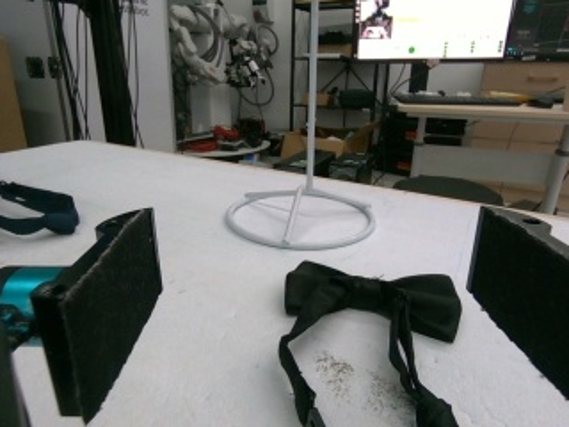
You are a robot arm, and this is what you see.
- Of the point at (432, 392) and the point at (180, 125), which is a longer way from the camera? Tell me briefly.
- The point at (180, 125) lies farther out.
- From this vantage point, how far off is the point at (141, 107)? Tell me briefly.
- It's roughly 2.46 metres from the lens.
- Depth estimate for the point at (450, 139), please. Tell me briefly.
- It's 2.46 metres away.
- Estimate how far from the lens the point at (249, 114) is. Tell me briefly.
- 3.82 metres.
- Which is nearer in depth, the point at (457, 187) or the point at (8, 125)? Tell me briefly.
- Going with the point at (457, 187).
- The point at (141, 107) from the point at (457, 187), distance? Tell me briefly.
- roughly 2.01 metres
